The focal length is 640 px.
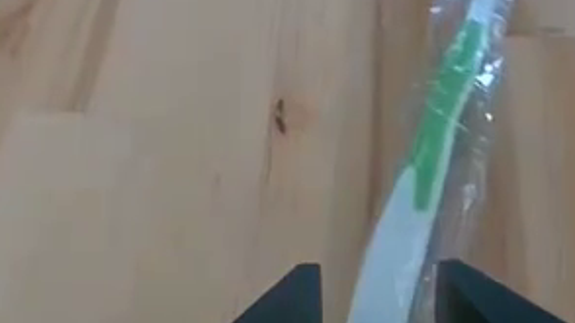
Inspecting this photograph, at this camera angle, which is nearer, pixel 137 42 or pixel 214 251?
pixel 214 251

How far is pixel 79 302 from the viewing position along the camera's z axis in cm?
14.2

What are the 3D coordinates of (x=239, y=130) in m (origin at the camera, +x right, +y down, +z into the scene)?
(-0.012, -0.008, 0.162)

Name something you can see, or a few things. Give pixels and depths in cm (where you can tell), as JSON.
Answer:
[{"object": "pale wooden table", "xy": [51, 204], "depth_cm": 15.7}, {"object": "clear wrapper", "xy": [439, 143]}]

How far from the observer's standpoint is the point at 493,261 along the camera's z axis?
135 millimetres

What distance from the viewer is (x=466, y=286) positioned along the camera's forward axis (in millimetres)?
92

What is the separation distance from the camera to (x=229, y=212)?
14.9 centimetres

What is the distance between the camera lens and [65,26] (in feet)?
0.620

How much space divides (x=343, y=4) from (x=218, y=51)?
3.8 cm

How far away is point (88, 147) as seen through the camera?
16.4 centimetres

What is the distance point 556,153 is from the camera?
147mm

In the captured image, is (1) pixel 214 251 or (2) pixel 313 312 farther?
(1) pixel 214 251

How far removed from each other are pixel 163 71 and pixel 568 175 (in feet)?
0.353

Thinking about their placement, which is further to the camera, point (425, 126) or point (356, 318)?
point (425, 126)

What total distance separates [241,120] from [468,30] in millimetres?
66

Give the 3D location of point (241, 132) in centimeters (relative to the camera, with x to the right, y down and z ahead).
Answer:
(-1.1, -0.7, 16.1)

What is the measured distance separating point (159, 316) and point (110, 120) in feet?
0.186

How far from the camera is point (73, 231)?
15.2 centimetres
